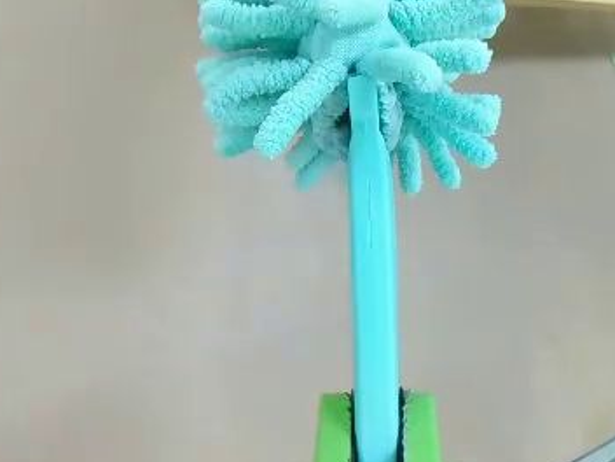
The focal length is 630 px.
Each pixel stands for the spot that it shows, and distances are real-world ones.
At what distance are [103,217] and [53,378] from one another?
0.388ft

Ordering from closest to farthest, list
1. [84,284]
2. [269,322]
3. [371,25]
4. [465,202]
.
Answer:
[371,25] < [84,284] < [269,322] < [465,202]

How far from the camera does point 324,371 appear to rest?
1.567 feet

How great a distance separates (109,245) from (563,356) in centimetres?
42.2

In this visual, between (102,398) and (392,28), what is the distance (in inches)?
14.01

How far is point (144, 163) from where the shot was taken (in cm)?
45.2

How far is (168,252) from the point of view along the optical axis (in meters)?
0.449

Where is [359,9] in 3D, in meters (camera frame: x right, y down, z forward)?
(0.011, -0.049, 0.135)

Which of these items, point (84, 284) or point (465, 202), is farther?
point (465, 202)

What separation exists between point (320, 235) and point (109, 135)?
178mm

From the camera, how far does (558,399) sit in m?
0.557

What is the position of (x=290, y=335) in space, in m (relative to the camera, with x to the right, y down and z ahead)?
(-0.013, 0.078, 0.473)

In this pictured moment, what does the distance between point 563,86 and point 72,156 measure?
48.6 centimetres

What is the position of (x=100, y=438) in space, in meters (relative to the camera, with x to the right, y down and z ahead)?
(-0.146, 0.143, 0.410)

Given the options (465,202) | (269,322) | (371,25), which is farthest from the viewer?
(465,202)

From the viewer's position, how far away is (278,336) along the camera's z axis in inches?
18.47

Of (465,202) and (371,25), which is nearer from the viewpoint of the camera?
(371,25)

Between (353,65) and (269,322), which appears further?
(269,322)

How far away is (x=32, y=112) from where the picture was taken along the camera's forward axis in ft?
1.399

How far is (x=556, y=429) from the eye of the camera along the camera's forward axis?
55.2cm

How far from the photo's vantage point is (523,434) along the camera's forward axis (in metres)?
0.536

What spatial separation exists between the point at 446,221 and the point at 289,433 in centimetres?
22.3

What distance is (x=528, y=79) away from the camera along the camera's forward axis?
0.603 metres
